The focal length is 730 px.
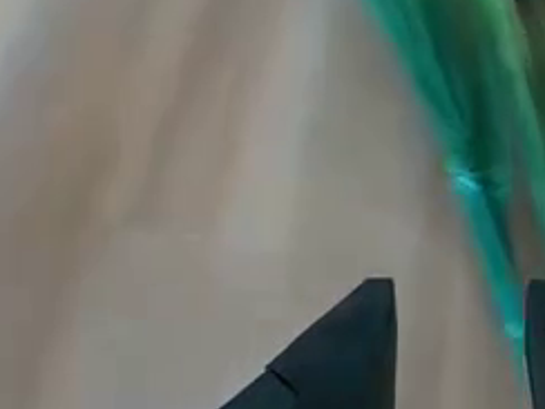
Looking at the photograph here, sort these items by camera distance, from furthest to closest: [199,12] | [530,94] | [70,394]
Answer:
1. [199,12]
2. [530,94]
3. [70,394]

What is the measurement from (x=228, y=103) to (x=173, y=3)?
0.120 ft

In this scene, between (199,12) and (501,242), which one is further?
(199,12)

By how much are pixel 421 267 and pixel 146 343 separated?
0.07 metres

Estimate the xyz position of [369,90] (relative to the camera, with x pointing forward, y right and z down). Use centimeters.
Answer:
(20.9, 2.9, -3.3)

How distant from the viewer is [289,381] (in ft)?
0.24

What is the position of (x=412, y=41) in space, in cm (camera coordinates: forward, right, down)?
(20.0, 3.9, -4.6)

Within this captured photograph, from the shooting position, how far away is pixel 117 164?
0.631 feet

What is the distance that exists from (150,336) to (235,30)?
0.298 feet

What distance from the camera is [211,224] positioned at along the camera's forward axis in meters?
0.19

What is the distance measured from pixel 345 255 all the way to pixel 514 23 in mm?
82

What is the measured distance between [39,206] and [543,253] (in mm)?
130

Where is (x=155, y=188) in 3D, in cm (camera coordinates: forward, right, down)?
(19.0, -2.8, -0.4)

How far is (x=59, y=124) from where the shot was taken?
0.642 ft

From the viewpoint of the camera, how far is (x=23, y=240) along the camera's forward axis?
0.18m

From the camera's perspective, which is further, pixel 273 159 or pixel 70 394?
pixel 273 159

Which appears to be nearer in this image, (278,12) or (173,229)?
(173,229)

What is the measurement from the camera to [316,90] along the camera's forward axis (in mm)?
207

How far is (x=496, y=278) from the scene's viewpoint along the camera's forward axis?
18.4 centimetres

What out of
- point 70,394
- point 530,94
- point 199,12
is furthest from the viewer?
point 199,12

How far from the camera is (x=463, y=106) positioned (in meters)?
0.19

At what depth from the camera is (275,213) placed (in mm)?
190

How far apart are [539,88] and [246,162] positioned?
84 millimetres
